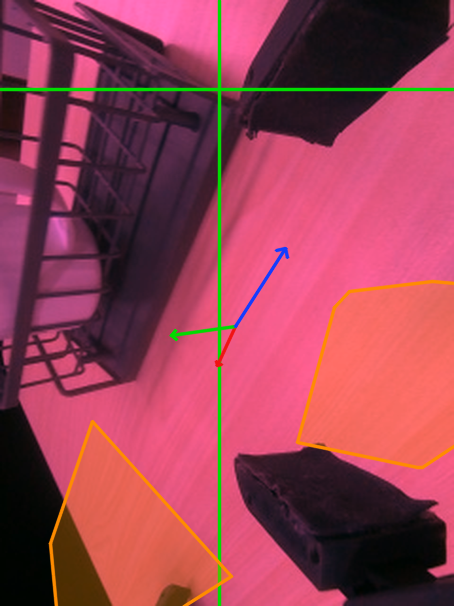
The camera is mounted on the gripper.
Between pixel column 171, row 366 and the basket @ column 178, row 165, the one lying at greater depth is pixel column 171, row 366.
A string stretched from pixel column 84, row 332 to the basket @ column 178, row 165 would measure 16.5 cm.
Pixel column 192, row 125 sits 23.1 cm from the camera.
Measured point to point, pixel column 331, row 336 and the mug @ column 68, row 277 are 15.5 cm apart.
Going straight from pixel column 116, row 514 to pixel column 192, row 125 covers 36.9 cm.
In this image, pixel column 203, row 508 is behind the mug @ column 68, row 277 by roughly 4.9 cm.
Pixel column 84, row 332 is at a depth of 33.8 cm.
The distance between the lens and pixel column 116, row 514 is 40.4 cm.
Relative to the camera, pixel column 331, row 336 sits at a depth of 20.3 cm.
